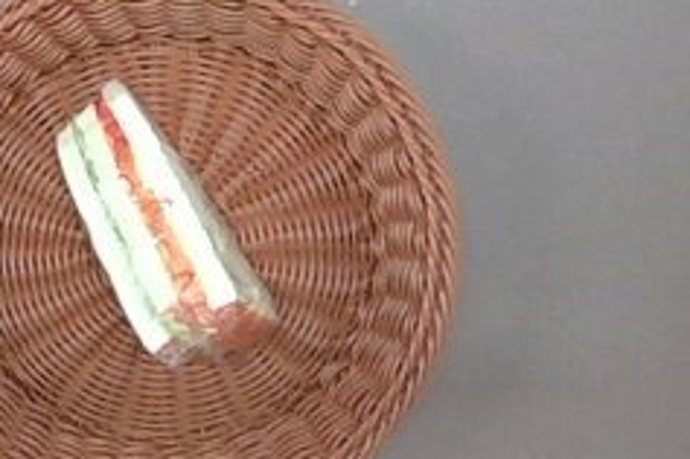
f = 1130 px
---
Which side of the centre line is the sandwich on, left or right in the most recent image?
left
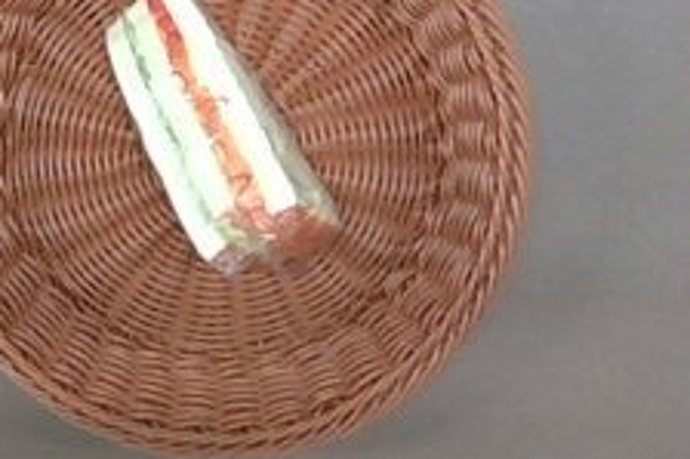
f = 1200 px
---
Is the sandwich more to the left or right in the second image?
left
